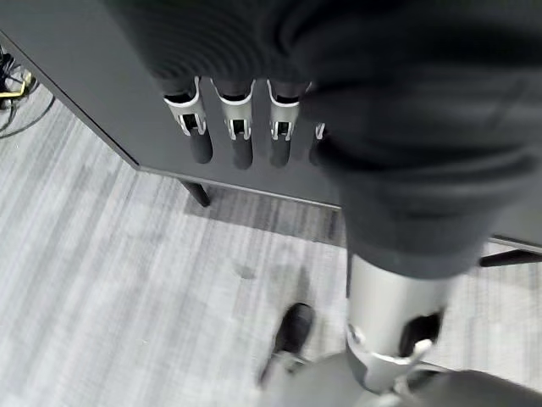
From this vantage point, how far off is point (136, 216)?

Around 68.2 centimeters

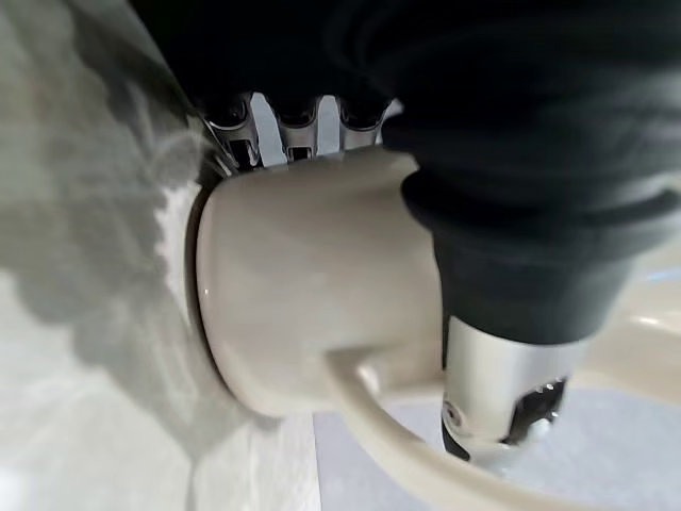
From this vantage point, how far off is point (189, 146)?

Around 9.4 centimeters

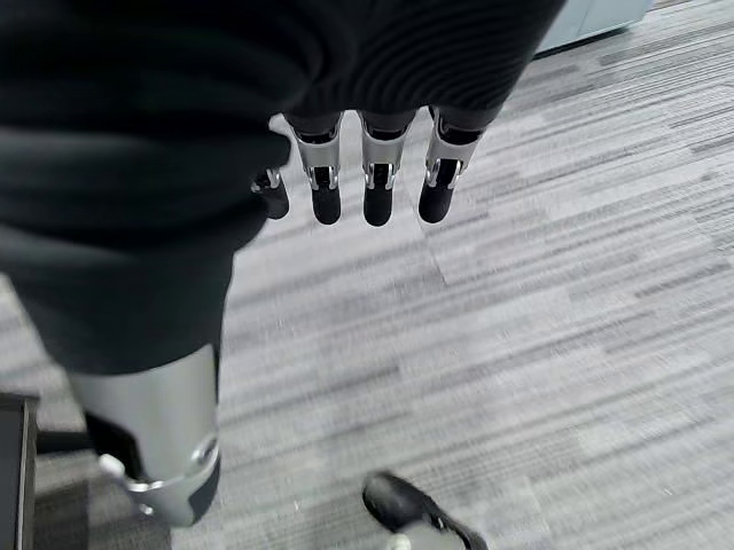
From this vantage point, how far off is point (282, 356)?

Around 64.9 centimeters

